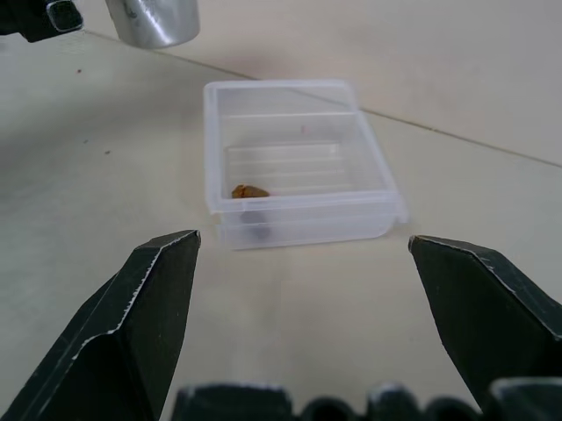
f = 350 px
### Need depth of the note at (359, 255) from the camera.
I can't see the note here.

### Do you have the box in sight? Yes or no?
yes

